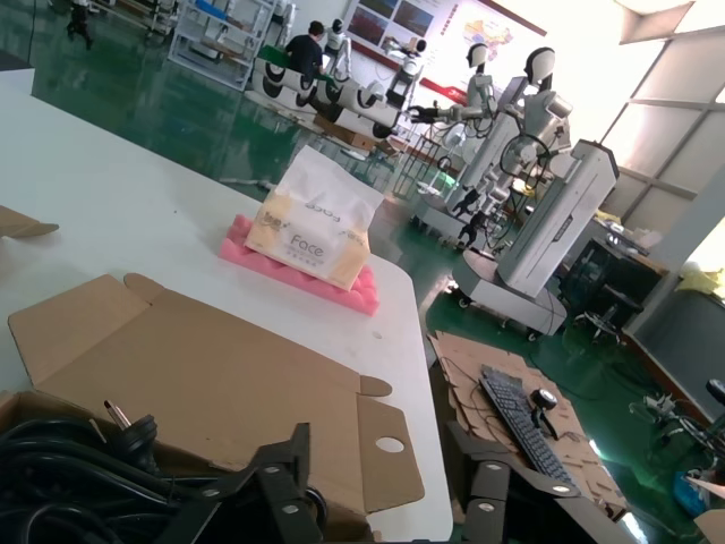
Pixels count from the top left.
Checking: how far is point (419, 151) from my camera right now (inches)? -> Approximately 173.8 in.
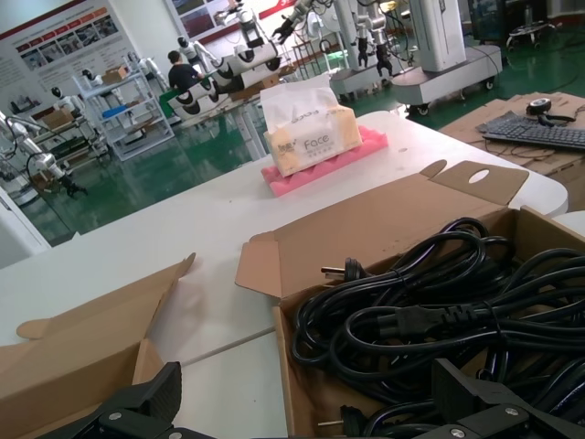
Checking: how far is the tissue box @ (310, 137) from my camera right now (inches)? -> Approximately 24.6 in.
